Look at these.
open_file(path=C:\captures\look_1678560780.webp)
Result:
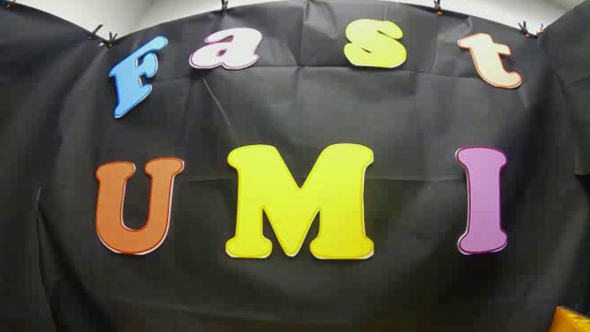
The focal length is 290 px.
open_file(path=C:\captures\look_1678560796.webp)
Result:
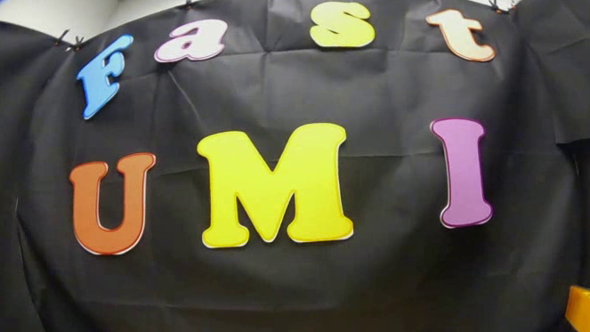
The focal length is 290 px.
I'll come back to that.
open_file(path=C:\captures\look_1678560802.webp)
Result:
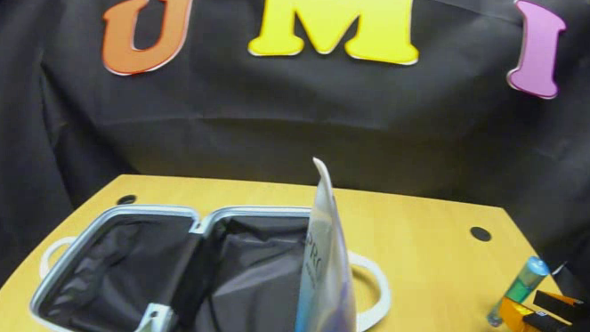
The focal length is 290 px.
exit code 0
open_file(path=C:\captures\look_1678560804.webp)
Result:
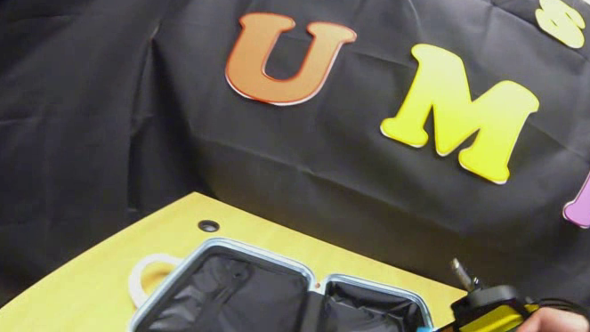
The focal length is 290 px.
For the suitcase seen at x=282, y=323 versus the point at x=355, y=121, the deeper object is the point at x=355, y=121.
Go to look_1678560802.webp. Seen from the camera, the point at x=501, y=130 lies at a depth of 0.529 m.
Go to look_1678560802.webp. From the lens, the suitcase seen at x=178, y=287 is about 0.302 m away.
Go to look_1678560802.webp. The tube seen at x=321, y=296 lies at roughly 0.087 m from the camera.
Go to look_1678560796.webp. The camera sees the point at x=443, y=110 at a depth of 0.639 m.
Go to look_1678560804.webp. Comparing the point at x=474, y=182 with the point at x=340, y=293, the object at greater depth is the point at x=474, y=182.
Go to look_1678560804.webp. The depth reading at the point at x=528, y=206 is 0.548 m.
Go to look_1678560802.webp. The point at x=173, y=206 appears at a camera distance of 0.477 m.
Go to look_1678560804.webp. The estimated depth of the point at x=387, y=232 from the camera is 0.671 m.
